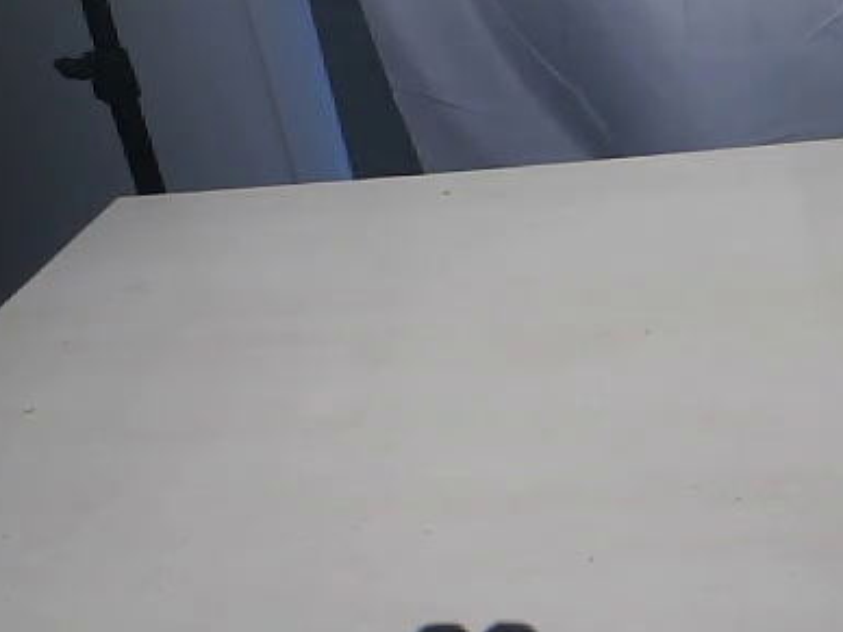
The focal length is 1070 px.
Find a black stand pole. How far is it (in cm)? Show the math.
Pixel: (107, 66)
Endpoints: (76, 80), (131, 61)
Size in pixels = √((131 - 76)² + (80 - 61)²) = 58 px
Physical size ≈ 4.2 cm
Distance from the camera = focal length × physical size / size in pixels = 1070 × 4.2 / 58 = 77.5 cm
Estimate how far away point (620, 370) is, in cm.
47.3
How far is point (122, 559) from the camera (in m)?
0.418
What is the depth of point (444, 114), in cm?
96.1
